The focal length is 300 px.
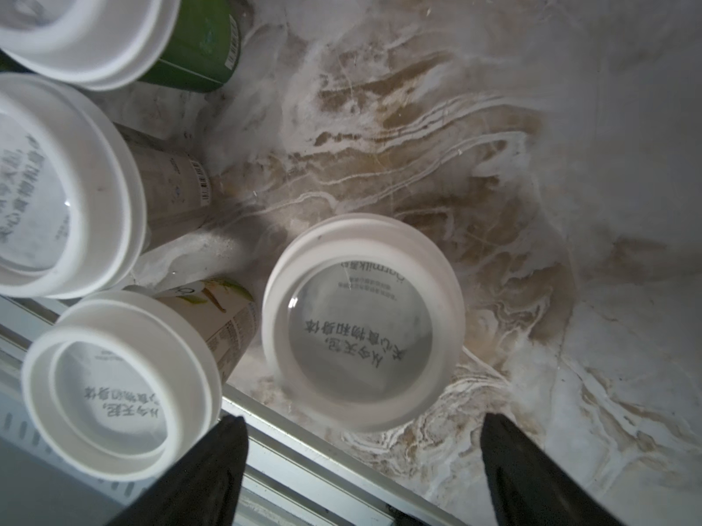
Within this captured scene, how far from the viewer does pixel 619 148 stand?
14.0cm

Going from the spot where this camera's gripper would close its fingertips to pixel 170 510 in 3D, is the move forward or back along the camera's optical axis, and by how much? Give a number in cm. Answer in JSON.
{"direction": "back", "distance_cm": 3.2}

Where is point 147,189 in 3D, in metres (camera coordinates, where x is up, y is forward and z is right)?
(0.027, 0.122, -0.080)

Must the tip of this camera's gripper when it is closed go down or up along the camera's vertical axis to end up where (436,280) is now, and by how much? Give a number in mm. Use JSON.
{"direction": "up", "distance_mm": 45}

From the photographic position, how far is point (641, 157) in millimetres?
139

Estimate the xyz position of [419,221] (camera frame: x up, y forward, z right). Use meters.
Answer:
(0.021, 0.161, 0.038)

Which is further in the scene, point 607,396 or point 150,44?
point 607,396

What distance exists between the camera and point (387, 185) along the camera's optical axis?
6.26 inches

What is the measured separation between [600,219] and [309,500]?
9.99 inches

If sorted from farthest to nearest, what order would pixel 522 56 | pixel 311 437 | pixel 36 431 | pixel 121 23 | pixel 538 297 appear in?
pixel 36 431 → pixel 311 437 → pixel 538 297 → pixel 522 56 → pixel 121 23

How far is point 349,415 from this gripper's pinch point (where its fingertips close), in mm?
12

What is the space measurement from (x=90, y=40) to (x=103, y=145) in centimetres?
2.8

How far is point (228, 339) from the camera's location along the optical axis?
5.79 inches

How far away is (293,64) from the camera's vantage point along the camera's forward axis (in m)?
0.152

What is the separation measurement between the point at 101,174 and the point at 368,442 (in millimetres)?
195

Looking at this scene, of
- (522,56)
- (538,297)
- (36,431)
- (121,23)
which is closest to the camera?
(121,23)

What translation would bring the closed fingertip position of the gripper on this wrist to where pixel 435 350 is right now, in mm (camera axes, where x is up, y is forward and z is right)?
(24, 0, 22)

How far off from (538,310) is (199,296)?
0.182m

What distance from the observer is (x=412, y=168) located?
0.156 m

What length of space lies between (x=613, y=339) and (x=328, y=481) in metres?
0.202

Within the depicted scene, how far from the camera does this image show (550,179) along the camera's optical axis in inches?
5.80

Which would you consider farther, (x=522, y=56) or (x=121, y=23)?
(x=522, y=56)

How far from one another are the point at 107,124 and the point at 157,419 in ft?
0.355

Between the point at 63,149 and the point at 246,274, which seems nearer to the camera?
the point at 63,149

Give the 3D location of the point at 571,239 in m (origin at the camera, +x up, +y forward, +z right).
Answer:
(0.012, 0.152, 0.118)

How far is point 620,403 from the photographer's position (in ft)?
0.556

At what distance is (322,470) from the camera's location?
210 mm
